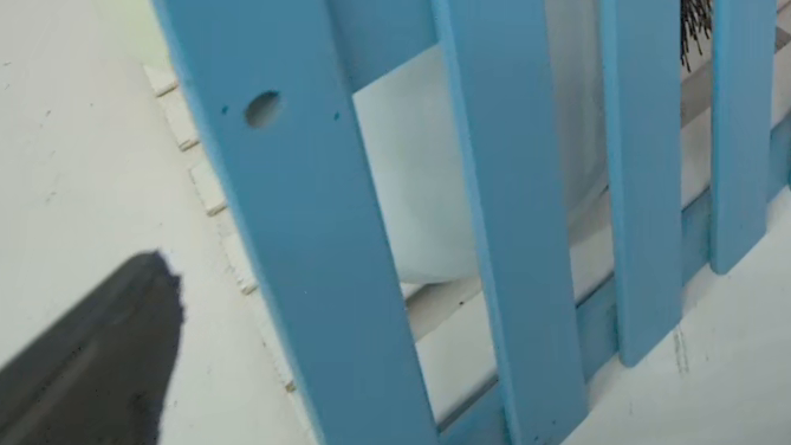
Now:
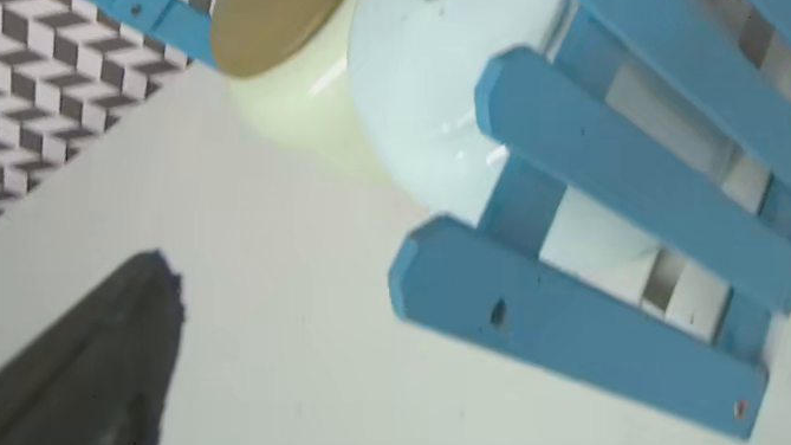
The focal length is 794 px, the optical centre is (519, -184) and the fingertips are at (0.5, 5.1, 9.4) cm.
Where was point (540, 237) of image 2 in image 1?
[369, 75]
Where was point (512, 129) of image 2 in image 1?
out of view
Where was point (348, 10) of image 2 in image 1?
out of view
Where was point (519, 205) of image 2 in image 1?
[374, 7]
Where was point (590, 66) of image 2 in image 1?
out of view
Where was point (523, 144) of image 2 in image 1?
out of view
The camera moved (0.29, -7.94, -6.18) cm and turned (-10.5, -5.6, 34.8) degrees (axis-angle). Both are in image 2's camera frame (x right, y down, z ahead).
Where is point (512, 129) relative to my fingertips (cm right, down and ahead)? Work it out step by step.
Same point in image 1: out of view, so can't triangulate
Depth ≈ 18.7 cm
Right of the camera ≈ -0.2 cm
Down from the camera ≈ 6.9 cm
Offset = (right, down, depth) - fingertips = (-0.2, 6.9, 18.7) - (0.5, 5.1, 9.4) = (-0.7, 1.8, 9.3) cm
Is that point where the fingertips would close? no
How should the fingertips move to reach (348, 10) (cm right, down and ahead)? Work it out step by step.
Same point in image 1: out of view, so can't triangulate
Depth ≈ 31.6 cm
Right of the camera ≈ -6.9 cm
Down from the camera ≈ 7.2 cm
Offset = (right, down, depth) - fingertips = (-6.9, 7.2, 31.6) - (0.5, 5.1, 9.4) = (-7.4, 2.1, 22.2) cm
Is that point where the fingertips would close? no
